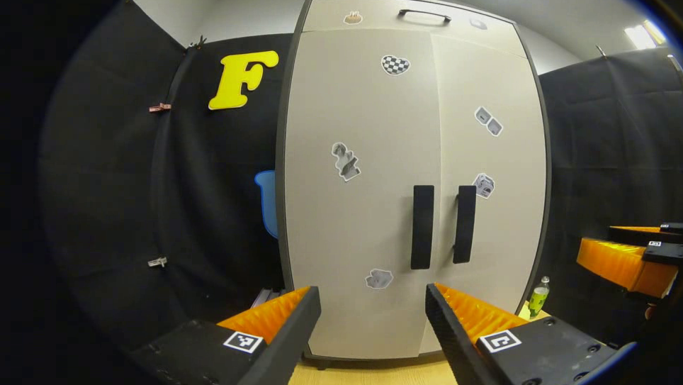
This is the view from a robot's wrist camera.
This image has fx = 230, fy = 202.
Question: Of the tall beige shoe cabinet at pixel [359, 222] and the small bottle at pixel [538, 297], which is a longer way from the camera? Answer in a sentence.
Answer: Comparing the tall beige shoe cabinet at pixel [359, 222] with the small bottle at pixel [538, 297], the object at greater depth is the small bottle.

Question: Tell me how far into the scene the dark handle at pixel [423, 15] sits, measured from the camera. Answer in a sentence.
Answer: The distance between the lens and the dark handle at pixel [423, 15] is 31.6 cm.

Question: How do the spot at pixel [531, 119] and the spot at pixel [413, 338] compare, which is closer to the camera? Answer in a sentence.
Answer: Checking the spot at pixel [531, 119] against the spot at pixel [413, 338], the one with less depth is the spot at pixel [531, 119].

Question: If you measured straight from the small bottle at pixel [538, 297] to the tall beige shoe cabinet at pixel [359, 222] with a ruler, what would you get? Answer in a sentence.
Answer: Between the small bottle at pixel [538, 297] and the tall beige shoe cabinet at pixel [359, 222], the distance is 77.4 cm.

Question: Would you say the spot at pixel [341, 261] lies more than 20 cm from where the camera is? (Y/N)
Answer: Y

Question: I want to know how far the spot at pixel [487, 165] is from the camera. Answer in a sentence.
Answer: Looking through the camera, the spot at pixel [487, 165] is about 33.1 cm away.

Question: Between the spot at pixel [487, 165] and the dark handle at pixel [423, 15], what's the distance? Answer in a sentence.
Answer: The actual distance between the spot at pixel [487, 165] and the dark handle at pixel [423, 15] is close to 39.0 cm.

